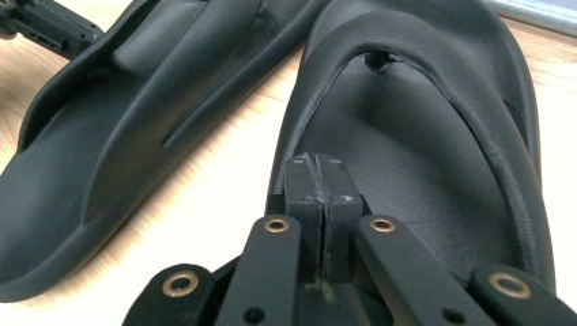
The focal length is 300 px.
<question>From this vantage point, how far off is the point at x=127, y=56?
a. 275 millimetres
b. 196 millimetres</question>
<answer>b. 196 millimetres</answer>
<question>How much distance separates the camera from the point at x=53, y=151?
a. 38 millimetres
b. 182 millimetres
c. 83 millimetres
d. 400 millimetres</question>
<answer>b. 182 millimetres</answer>
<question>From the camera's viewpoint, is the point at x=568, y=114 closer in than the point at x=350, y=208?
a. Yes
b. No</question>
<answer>b. No</answer>
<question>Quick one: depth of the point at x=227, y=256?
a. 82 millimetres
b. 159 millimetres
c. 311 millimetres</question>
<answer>b. 159 millimetres</answer>
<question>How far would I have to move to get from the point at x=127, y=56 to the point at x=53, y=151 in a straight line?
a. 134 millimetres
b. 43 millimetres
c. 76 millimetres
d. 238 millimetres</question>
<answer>c. 76 millimetres</answer>
